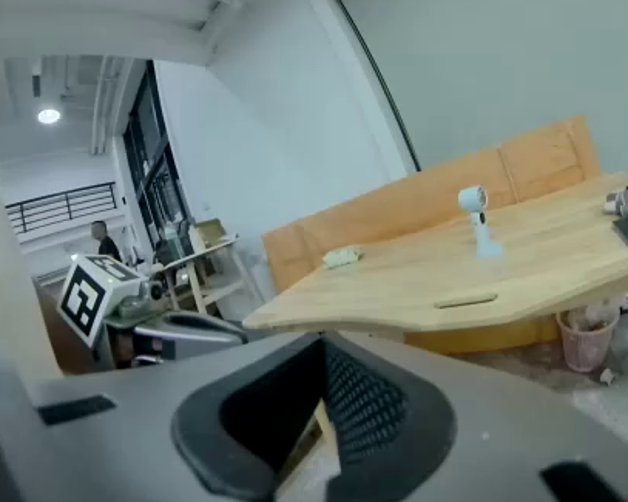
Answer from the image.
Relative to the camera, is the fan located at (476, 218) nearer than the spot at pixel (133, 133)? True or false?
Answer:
true
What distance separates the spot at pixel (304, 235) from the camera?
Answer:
154.9 cm or so.
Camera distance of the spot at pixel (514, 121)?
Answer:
84.3 cm, roughly.
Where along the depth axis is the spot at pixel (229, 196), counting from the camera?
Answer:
Roughly 204.2 cm.
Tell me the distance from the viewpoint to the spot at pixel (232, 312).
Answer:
Close to 248.7 cm.
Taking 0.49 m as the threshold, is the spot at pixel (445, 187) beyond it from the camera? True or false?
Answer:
true
